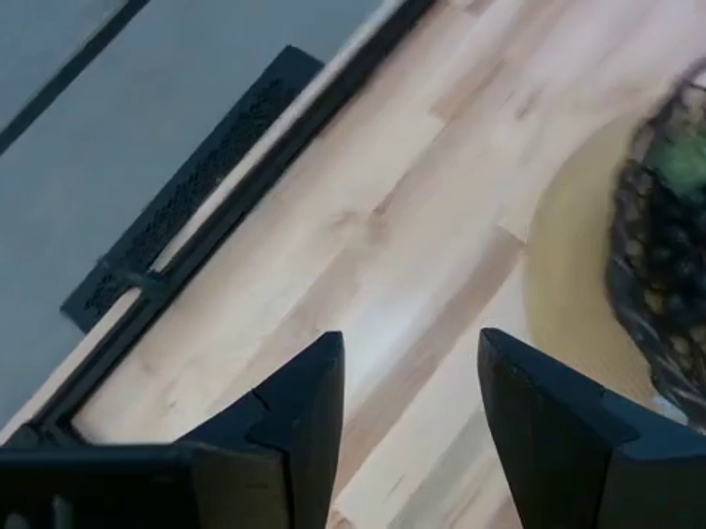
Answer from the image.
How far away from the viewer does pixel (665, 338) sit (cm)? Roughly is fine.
36

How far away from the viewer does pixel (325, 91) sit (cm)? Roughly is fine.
47

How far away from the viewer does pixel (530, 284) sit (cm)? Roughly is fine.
40

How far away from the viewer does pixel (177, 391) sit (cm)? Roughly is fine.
43

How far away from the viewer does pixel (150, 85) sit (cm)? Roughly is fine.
163

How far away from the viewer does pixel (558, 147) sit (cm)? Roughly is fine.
43

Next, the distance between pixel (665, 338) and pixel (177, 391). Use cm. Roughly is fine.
41

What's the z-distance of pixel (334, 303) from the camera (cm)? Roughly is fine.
42

